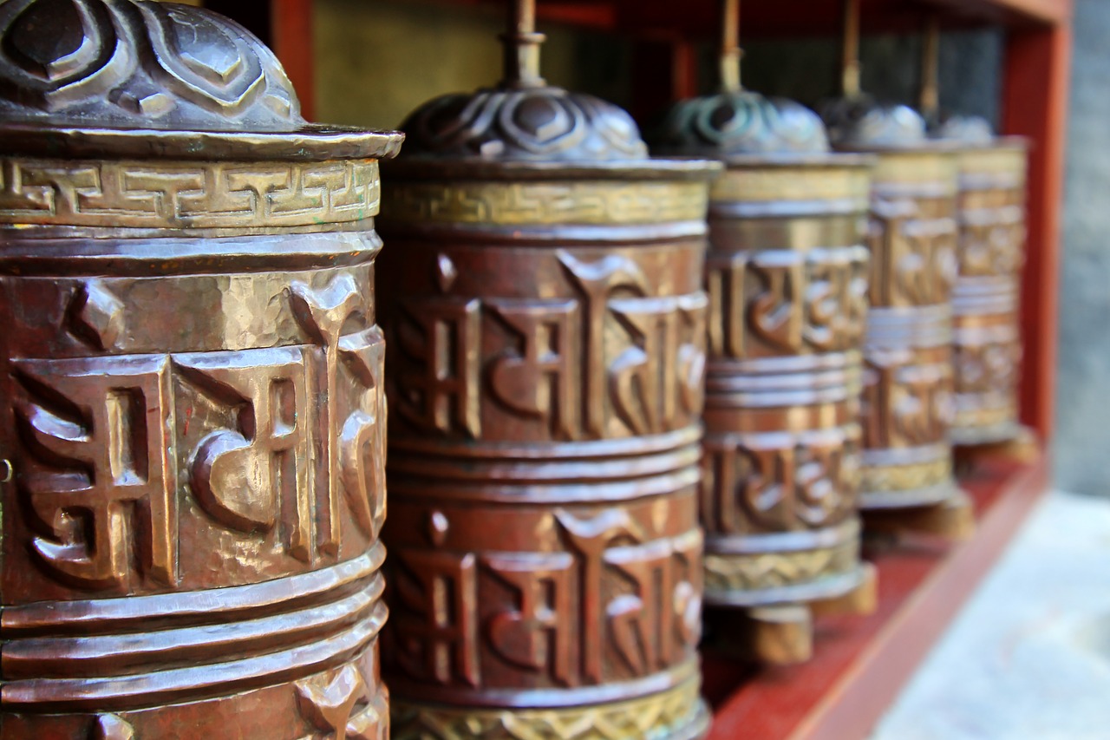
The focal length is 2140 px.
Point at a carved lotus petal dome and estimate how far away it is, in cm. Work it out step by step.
Position in the image: (523, 127)
Edge pixels: (401, 125), (638, 131)
Apparent span = sqrt((638 - 401)^2 + (131 - 125)^2) = 237 px
Physical span ≈ 14.6 cm
Depth = focal length * physical span / apparent span = 2140 * 14.6 / 237 = 131.8 cm
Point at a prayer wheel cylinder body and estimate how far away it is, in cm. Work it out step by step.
Position in the image: (544, 435)
Edge pixels: (544, 88), (544, 732)
Apparent span = 732 - 88 = 644 px
Physical span ≈ 39.8 cm
Depth = focal length * physical span / apparent span = 2140 * 39.8 / 644 = 132.3 cm
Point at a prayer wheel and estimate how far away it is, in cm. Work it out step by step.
Position in the image: (983, 265)
Edge pixels: (934, 18), (997, 442)
Apparent span = sqrt((997 - 934)^2 + (442 - 18)^2) = 429 px
Physical span ≈ 42.9 cm
Depth = focal length * physical span / apparent span = 2140 * 42.9 / 429 = 214.0 cm
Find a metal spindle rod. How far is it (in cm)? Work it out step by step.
Position in the image: (930, 70)
Edge pixels: (930, 121), (931, 16)
Apparent span = sqrt((931 - 930)^2 + (121 - 16)^2) = 105 px
Physical span ≈ 10.9 cm
Depth = focal length * physical span / apparent span = 2140 * 10.9 / 105 = 222.2 cm
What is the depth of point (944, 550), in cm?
198.8
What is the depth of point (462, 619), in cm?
132.9
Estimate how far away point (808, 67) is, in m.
2.582
